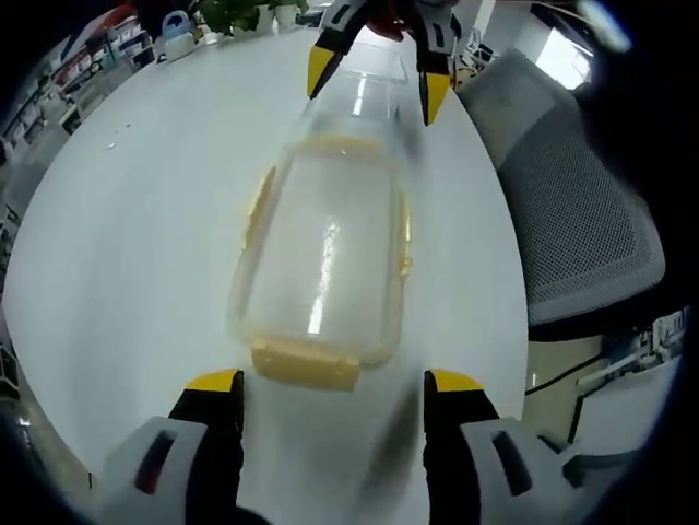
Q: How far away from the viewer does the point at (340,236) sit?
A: ~16.8 centimetres
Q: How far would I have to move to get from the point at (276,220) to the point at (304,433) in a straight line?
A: ~15.1 centimetres
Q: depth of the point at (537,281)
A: ~17.1 centimetres
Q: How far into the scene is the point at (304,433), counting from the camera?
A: ~11.6 centimetres
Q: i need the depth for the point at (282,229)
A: ~16.6 centimetres
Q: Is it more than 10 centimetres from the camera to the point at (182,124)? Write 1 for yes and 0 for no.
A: 1
